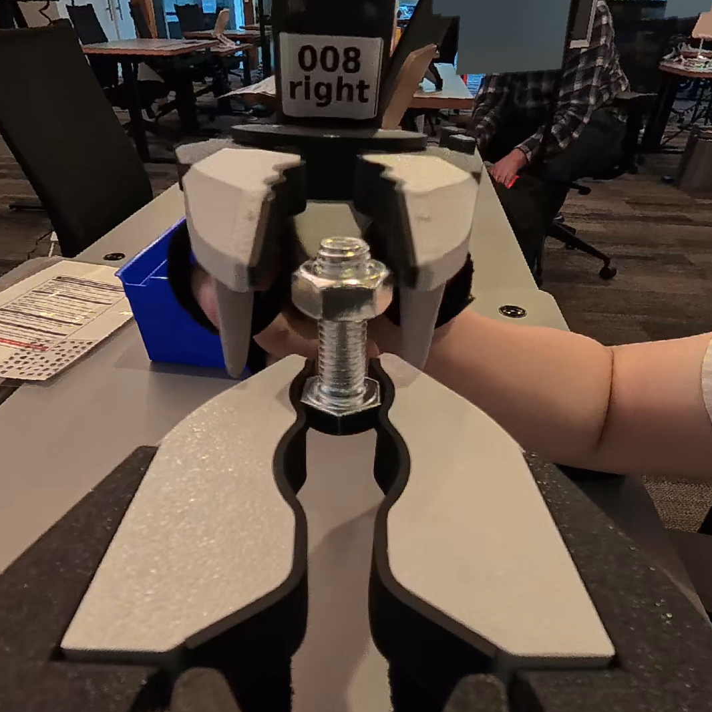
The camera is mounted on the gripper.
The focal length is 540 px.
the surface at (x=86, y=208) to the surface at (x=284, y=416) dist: 128.8 cm
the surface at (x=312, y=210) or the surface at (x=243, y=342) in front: the surface at (x=243, y=342)
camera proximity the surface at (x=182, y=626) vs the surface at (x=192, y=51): the surface at (x=182, y=626)
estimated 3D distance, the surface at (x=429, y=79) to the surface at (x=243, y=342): 218.7 cm
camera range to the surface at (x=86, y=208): 120.2 cm
